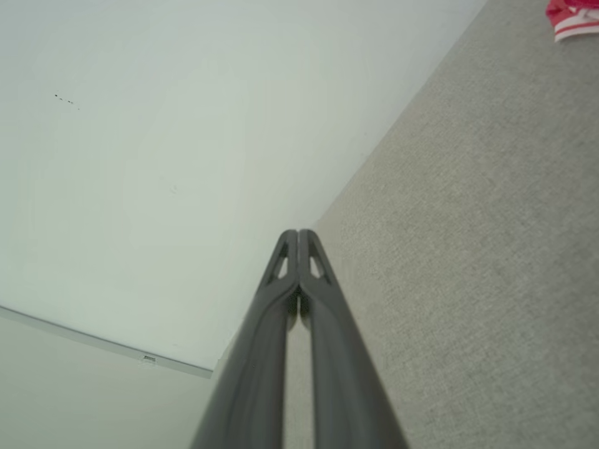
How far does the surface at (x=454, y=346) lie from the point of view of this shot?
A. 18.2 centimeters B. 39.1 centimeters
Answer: A. 18.2 centimeters
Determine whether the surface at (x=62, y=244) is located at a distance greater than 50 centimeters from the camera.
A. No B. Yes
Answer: B. Yes
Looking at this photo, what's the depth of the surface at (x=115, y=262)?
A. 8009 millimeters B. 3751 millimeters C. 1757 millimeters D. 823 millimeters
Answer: D. 823 millimeters
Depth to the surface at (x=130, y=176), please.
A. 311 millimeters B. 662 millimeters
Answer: B. 662 millimeters
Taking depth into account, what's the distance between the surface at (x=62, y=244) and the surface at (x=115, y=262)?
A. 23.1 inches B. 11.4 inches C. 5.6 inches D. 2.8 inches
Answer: C. 5.6 inches
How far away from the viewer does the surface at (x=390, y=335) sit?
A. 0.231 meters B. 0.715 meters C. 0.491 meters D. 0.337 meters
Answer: A. 0.231 meters
